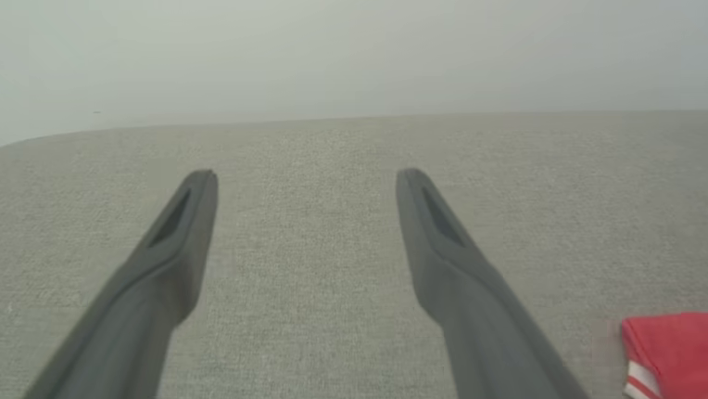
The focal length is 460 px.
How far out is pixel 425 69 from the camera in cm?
63.4

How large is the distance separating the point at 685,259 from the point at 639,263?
0.03 m

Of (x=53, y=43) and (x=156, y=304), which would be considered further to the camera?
(x=53, y=43)

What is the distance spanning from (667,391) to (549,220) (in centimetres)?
12.2

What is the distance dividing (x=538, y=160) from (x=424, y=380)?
8.81 inches

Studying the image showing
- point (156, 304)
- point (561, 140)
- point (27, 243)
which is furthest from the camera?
point (561, 140)

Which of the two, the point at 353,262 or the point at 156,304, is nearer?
the point at 156,304

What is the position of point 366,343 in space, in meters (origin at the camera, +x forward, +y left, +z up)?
(0.239, -0.006, -0.072)

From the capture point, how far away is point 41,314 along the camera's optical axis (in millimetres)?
254

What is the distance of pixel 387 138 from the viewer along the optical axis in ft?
1.38

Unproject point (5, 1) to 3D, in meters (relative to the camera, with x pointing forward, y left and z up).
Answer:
(0.570, 0.484, 0.273)

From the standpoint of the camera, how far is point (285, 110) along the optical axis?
0.67 m

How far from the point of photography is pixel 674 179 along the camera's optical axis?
35.2cm

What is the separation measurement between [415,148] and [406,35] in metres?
0.27

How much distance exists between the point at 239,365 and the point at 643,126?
0.41 m

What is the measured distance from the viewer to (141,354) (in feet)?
0.23

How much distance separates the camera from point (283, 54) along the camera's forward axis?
620mm

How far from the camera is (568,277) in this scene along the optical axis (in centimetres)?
27.2

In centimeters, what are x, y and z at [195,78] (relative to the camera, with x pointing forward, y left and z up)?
(64.1, 22.9, 17.7)

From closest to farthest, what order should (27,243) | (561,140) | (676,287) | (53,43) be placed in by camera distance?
(676,287) → (27,243) → (561,140) → (53,43)

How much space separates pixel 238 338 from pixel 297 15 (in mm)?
471

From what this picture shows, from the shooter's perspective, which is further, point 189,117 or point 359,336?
point 189,117

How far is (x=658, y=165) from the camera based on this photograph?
36.8cm
